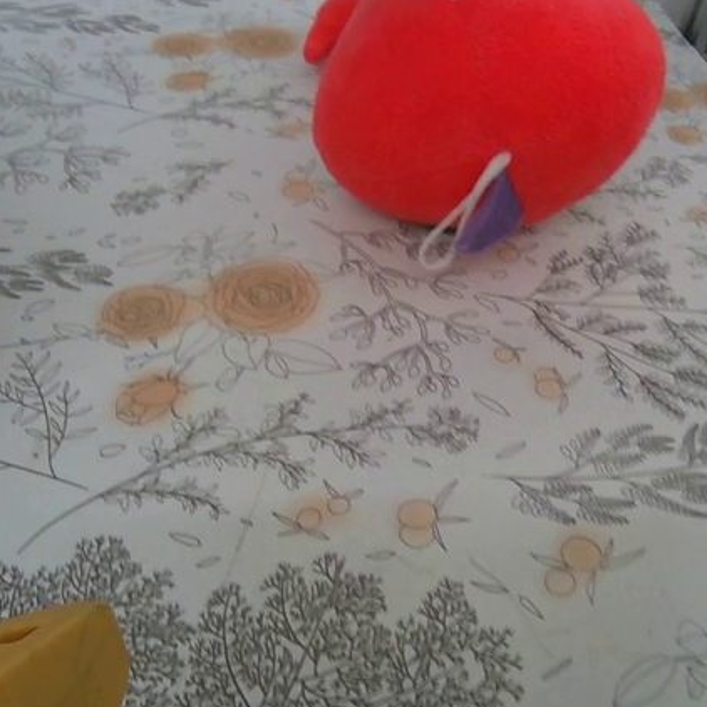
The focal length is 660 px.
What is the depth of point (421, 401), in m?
0.216
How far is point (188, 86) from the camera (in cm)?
32.4
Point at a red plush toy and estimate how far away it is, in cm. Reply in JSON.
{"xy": [486, 104], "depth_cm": 20.4}
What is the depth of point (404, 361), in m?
0.226
